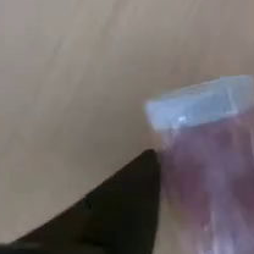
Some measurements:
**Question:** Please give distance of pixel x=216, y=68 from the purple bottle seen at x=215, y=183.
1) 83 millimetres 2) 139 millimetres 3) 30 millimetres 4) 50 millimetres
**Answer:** 3)

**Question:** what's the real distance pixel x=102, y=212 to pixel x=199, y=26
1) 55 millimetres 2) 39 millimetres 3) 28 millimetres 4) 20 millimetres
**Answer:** 1)

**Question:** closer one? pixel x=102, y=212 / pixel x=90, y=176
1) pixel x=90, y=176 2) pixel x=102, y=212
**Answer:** 2)

